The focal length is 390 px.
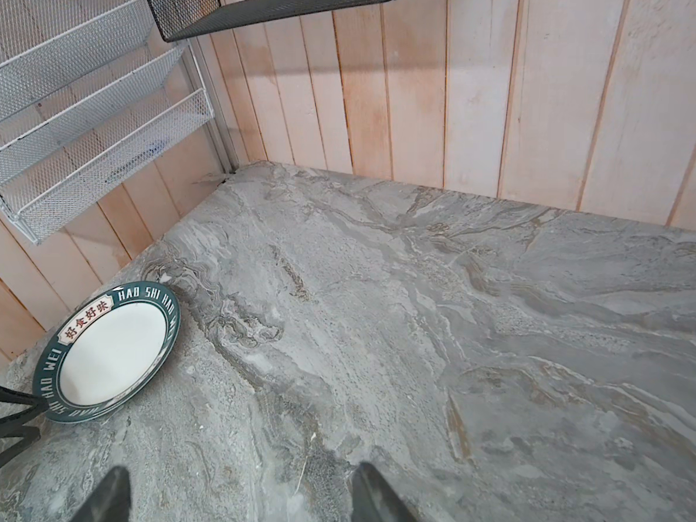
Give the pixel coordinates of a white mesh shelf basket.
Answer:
[44,69]

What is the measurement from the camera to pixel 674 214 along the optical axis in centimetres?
47.1

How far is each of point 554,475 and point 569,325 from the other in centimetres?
12.9

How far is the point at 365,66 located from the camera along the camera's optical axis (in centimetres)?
53.3

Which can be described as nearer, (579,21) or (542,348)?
(542,348)

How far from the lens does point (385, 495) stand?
83 millimetres

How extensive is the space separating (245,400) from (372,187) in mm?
349

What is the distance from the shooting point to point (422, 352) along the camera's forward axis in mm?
394

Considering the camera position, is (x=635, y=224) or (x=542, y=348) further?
(x=635, y=224)

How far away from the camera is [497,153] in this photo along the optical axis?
0.52 meters

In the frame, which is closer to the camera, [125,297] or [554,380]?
[554,380]

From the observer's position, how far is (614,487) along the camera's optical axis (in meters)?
0.31

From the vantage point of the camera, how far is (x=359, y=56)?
0.53 metres

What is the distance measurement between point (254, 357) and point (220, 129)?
0.48m

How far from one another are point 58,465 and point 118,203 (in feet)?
1.34

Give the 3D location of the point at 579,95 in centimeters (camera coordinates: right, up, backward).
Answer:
(20.7, 14.7, -44.6)

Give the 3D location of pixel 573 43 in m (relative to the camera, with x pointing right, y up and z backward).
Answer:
(0.192, 0.184, -0.424)

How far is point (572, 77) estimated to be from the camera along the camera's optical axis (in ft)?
1.44
